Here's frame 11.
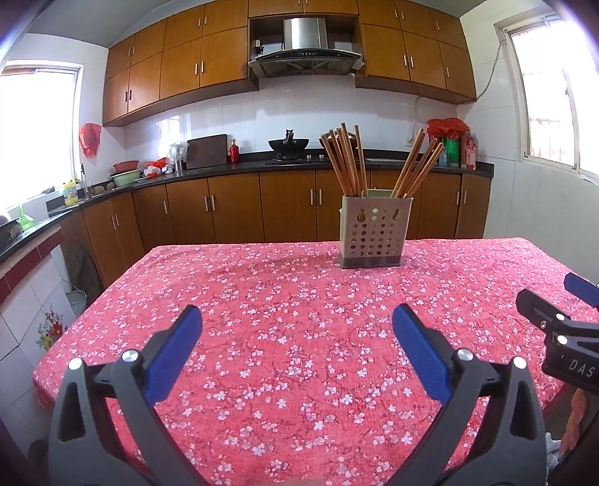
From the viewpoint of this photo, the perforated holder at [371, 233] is 41.5 cm away.
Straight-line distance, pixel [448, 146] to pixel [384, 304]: 208.7 cm.
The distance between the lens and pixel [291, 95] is 176.3 cm.
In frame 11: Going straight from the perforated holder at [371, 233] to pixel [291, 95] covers 189.8 cm.
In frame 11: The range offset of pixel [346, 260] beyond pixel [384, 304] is 11.2 cm.
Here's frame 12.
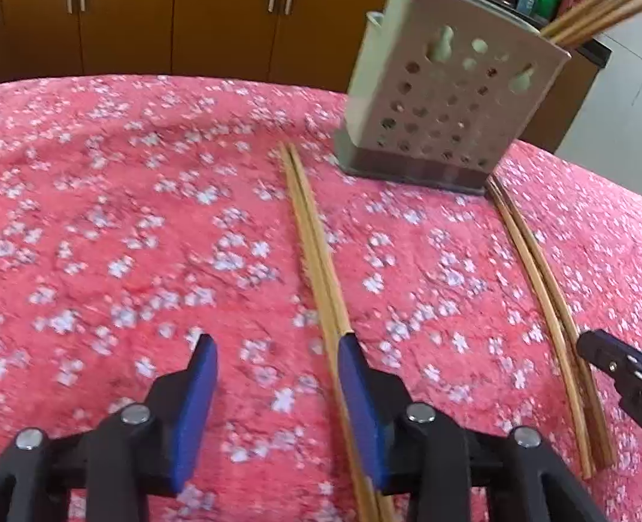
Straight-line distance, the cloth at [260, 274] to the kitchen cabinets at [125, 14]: 135.9 cm.
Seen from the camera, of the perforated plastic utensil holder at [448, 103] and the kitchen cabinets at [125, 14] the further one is the kitchen cabinets.
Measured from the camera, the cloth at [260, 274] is 18.1 cm away.
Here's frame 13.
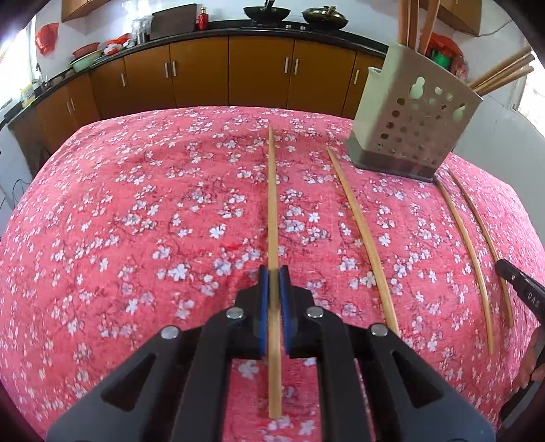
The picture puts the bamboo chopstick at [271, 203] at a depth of 16.1 cm.
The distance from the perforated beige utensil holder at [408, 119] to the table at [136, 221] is 26.6 cm.
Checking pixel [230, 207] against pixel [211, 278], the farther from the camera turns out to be pixel [230, 207].
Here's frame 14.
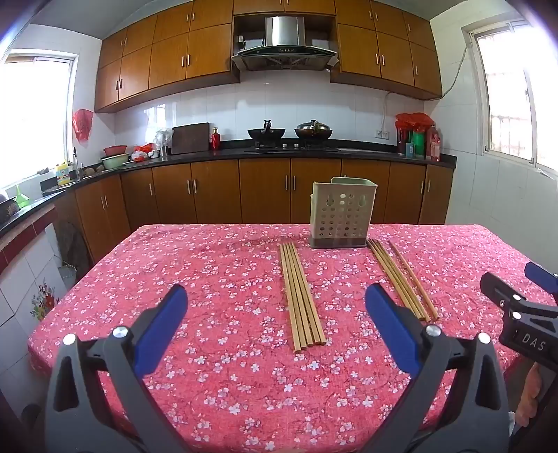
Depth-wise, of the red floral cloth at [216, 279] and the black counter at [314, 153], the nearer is the red floral cloth.
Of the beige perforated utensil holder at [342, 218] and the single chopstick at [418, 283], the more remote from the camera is the beige perforated utensil holder.
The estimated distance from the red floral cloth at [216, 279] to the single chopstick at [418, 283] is 35.8 cm.
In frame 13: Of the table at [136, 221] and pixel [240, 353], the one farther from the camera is the table at [136, 221].
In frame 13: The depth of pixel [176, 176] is 17.7 cm.
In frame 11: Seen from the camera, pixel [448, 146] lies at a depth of 166.2 cm.
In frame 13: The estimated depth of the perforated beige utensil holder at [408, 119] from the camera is 15.6 cm.
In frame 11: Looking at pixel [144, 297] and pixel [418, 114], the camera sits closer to pixel [144, 297].
